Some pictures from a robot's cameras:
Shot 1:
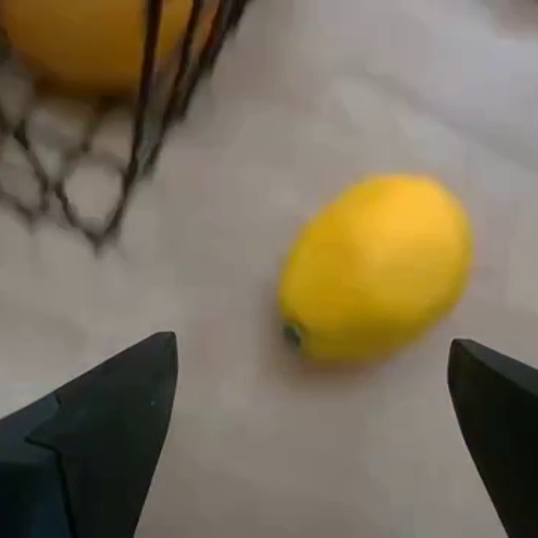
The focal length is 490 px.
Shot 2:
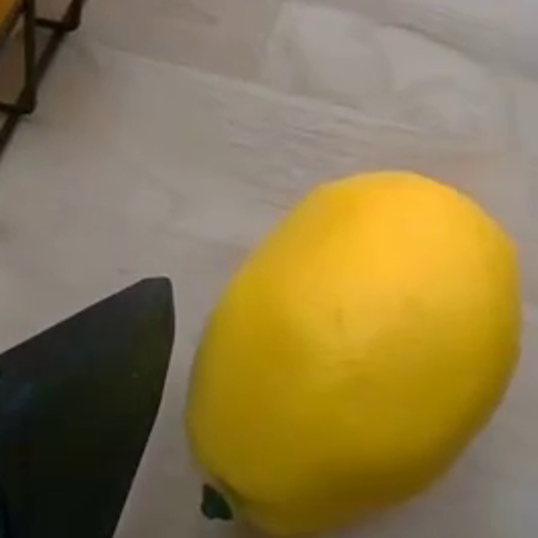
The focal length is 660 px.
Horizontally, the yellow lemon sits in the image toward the right.
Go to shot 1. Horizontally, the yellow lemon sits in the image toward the right.
